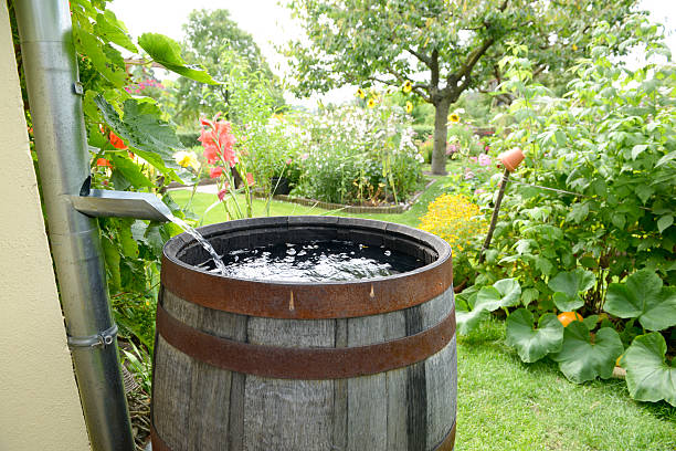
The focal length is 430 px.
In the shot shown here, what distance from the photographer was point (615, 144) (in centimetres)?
209

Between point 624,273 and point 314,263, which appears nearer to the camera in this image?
point 314,263

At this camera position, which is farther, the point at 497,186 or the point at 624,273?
the point at 497,186

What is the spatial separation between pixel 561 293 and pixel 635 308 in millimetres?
346

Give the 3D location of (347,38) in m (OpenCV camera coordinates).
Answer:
(0.17, -3.38, 7.76)

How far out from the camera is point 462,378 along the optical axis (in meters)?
2.24

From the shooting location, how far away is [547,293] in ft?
8.33

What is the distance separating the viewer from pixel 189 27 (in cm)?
2706

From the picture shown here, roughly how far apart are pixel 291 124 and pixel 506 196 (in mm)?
4541

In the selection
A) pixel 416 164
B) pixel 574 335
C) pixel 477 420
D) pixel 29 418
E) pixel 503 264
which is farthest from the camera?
pixel 416 164

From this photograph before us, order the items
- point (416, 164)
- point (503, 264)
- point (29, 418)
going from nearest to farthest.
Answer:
point (29, 418) → point (503, 264) → point (416, 164)

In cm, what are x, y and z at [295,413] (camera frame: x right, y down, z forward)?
(-8, 36, 82)

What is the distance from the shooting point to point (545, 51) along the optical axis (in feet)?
26.9

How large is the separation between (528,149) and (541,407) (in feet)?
4.82

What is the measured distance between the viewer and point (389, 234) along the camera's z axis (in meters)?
1.37

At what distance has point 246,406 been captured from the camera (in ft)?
2.71

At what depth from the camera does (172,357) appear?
3.02 ft

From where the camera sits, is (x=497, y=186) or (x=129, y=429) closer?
(x=129, y=429)

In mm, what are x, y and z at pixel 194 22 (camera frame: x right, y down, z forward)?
(-9021, -12783, 27094)

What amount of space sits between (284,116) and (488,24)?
14.0 ft

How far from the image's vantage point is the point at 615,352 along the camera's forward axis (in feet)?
7.15

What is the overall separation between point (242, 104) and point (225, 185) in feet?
10.3

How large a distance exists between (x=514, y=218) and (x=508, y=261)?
0.30 metres
